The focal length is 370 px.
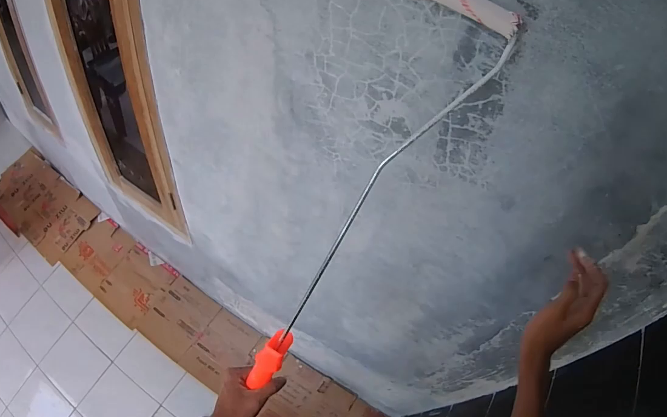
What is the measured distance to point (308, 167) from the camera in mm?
638

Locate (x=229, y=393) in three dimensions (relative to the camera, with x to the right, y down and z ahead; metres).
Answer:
(-0.140, 0.251, 0.449)

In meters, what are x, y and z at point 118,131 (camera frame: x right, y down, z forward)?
(-1.337, -0.501, 2.023)

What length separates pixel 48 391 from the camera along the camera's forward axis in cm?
118.7

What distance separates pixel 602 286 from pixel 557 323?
0.067 meters

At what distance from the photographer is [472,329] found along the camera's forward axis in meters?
0.715

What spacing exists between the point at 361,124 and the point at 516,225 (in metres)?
0.259

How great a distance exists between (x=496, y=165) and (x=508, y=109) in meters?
0.085

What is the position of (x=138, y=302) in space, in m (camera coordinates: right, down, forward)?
(-0.898, 0.428, 1.517)

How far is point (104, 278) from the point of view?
5.158 ft

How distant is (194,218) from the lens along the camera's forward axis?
3.534 ft

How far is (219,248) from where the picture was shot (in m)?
1.122

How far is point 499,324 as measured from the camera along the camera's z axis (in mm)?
657

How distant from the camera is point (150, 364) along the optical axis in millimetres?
1382

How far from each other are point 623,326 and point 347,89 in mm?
600

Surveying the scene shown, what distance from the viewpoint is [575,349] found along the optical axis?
0.574 m

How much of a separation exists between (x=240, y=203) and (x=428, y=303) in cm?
47.3
